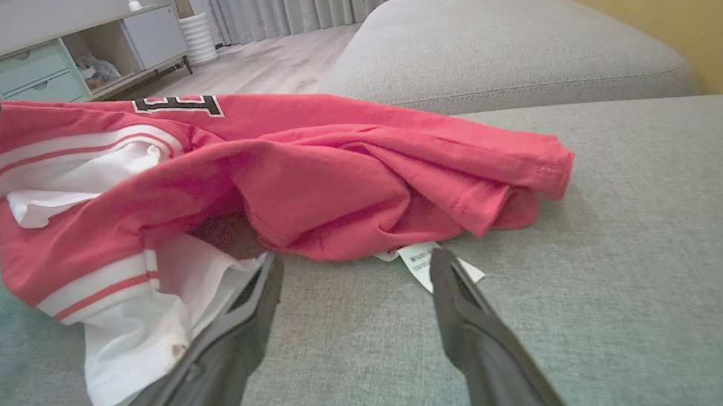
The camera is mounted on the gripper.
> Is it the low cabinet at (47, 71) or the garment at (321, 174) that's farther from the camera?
The low cabinet lies farther out.
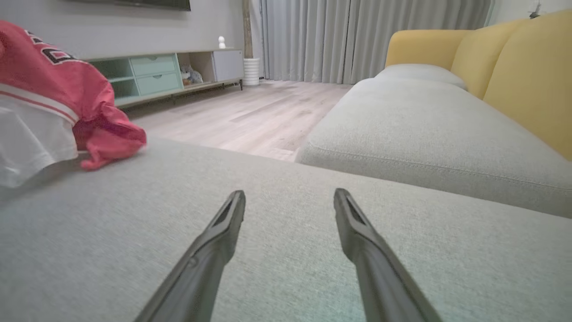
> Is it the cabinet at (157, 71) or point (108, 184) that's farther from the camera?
The cabinet at (157, 71) lies farther out.
